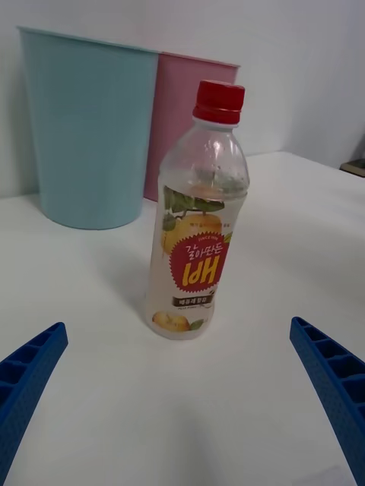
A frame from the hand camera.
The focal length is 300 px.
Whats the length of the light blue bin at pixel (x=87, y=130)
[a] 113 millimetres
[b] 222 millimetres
b
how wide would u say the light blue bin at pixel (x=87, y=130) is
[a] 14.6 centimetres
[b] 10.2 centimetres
a
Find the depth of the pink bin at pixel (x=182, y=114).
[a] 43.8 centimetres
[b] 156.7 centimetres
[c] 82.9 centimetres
a
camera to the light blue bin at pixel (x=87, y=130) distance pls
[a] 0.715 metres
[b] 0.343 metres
b
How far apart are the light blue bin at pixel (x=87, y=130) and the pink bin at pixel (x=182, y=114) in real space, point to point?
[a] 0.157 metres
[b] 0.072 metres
a
